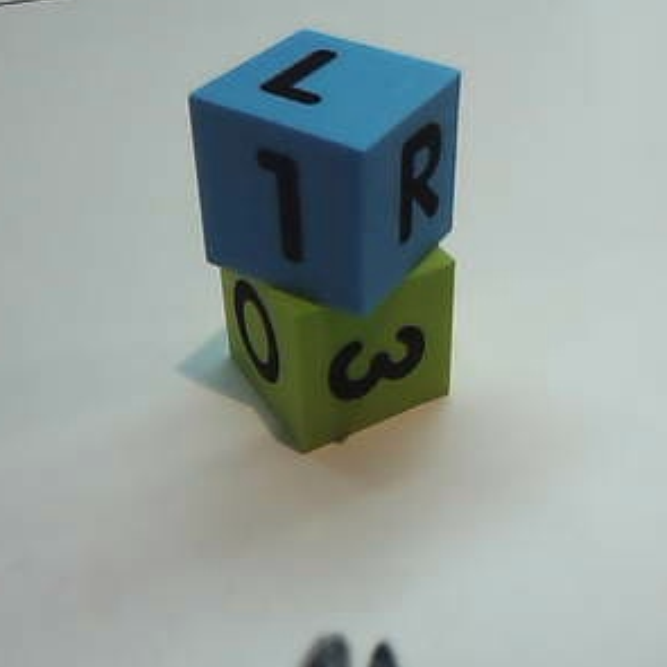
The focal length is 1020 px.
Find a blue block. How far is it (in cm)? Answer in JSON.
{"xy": [326, 139], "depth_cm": 23.7}
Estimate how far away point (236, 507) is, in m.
0.273
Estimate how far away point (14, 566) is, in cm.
25.6
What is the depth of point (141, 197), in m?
0.397
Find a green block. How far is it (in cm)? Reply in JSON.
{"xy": [335, 371], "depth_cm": 28.1}
